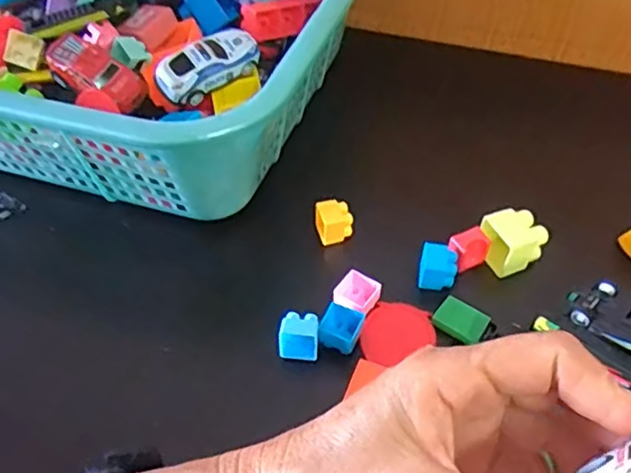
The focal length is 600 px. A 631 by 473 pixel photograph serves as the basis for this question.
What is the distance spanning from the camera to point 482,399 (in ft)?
0.655

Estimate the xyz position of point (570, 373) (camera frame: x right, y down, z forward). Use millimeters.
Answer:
(80, 44, 191)

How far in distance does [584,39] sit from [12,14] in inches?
16.93

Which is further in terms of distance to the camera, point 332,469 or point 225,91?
point 225,91

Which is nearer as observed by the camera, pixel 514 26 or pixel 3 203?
pixel 3 203

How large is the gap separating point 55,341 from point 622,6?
18.37 inches

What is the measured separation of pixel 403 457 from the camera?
0.618ft

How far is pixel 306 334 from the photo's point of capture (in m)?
0.320

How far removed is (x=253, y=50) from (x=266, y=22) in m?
0.051

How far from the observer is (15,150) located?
0.399m

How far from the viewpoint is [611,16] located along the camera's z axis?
0.483m

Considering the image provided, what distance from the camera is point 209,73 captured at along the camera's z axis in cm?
35.9

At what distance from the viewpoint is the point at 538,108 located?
0.578 meters

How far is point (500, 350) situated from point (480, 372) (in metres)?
0.010

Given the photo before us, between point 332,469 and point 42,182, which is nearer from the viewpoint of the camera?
point 332,469

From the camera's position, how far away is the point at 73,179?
40.2 cm

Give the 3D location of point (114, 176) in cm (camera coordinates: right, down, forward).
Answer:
(-12.8, -3.7, 37.9)

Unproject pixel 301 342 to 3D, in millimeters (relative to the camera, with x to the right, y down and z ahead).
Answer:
(-8, 58, 323)

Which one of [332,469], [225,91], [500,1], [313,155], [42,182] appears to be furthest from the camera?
[313,155]

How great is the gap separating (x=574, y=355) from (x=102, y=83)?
300 mm

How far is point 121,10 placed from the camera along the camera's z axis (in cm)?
39.2

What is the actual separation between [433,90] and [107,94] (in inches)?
12.33

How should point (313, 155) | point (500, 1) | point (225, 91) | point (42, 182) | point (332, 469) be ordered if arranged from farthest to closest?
point (313, 155), point (500, 1), point (42, 182), point (225, 91), point (332, 469)
